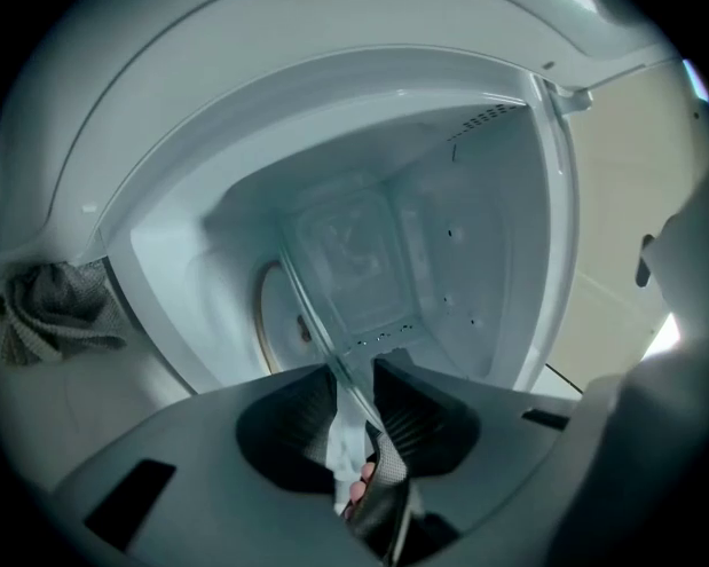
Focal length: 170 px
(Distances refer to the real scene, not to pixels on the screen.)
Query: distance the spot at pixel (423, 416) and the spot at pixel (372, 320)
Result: 9.1 inches.
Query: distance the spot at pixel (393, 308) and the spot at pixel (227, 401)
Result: 10.9 inches.
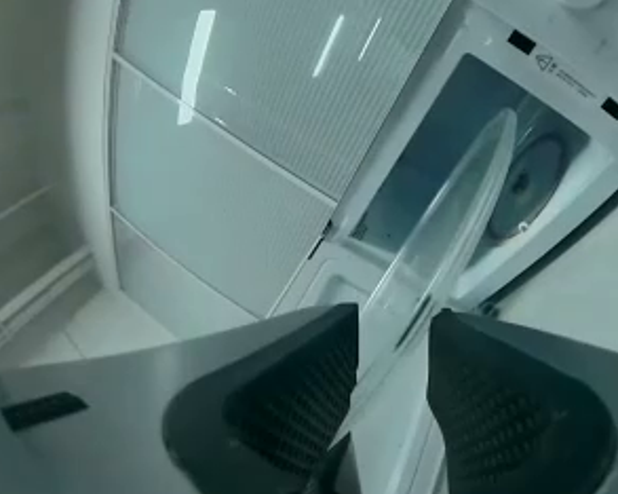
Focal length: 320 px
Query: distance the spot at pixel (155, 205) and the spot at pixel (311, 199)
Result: 42.5 inches.
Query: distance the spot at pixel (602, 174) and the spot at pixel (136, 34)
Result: 68.5 inches.
